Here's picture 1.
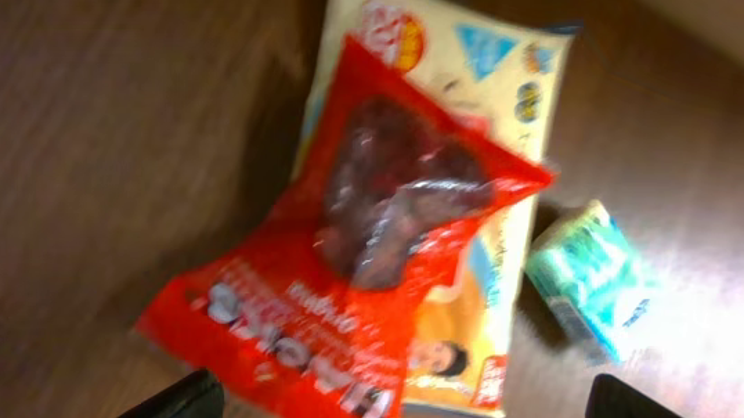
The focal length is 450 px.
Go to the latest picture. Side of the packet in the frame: right.
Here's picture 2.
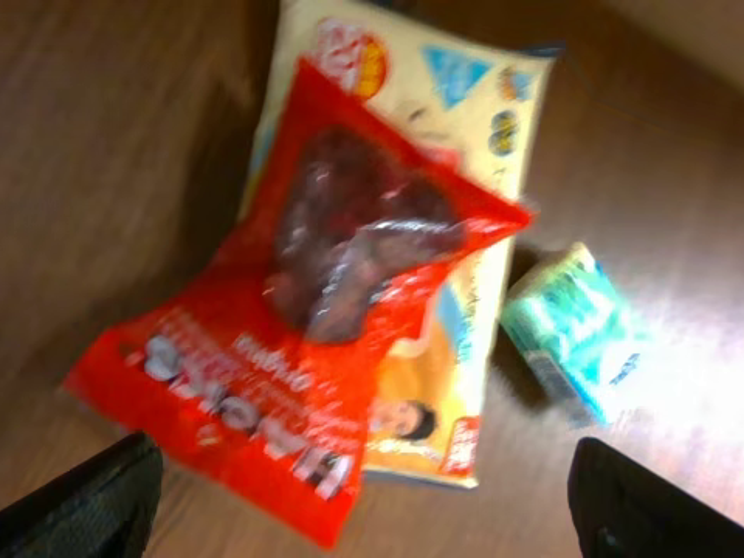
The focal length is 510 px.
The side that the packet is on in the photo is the right.
